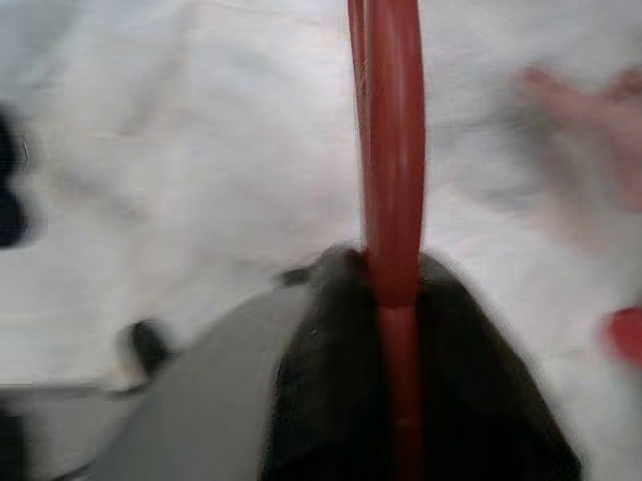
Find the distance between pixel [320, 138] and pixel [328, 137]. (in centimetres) 1.3 centimetres
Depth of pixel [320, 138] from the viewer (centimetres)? 63.6 centimetres
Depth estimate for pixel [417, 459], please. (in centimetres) 6.4 centimetres
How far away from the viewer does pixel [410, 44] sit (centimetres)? 6.4 centimetres
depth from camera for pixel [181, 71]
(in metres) 0.660 metres
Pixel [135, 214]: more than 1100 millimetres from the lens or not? No
